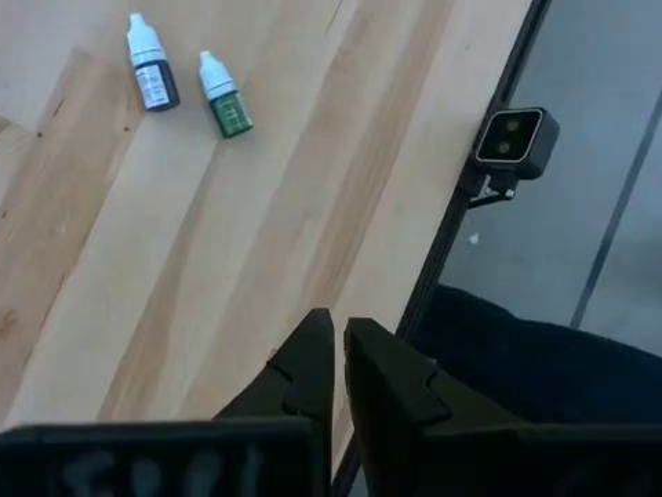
The real-world distance between the point at (417,278) and the point at (170,141) is approximately 0.21 m.
As for the point at (447,189) and the point at (25,43), the farther away is the point at (447,189).
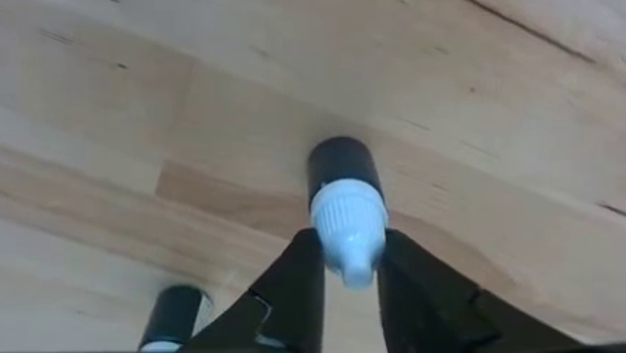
The real-world distance between the point at (114,162) and the point at (378,342) is approximately 0.11 m.
As for the point at (268,18) and the point at (590,285), the farther away is the point at (590,285).
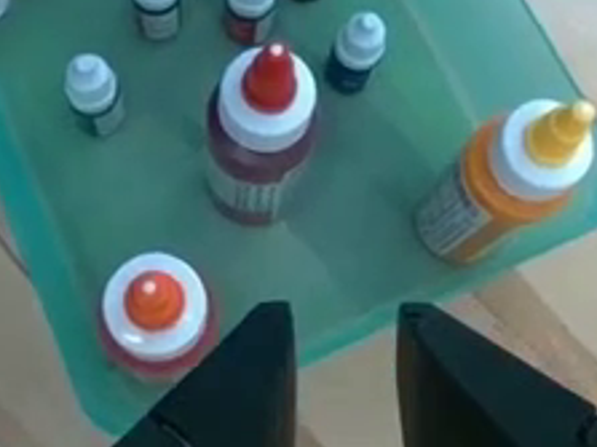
The real-world distance between the point at (116,202) and the point at (306,12) is approximately 0.11 m.
As for the point at (4,373) and the point at (202,400), the farther away is the point at (4,373).
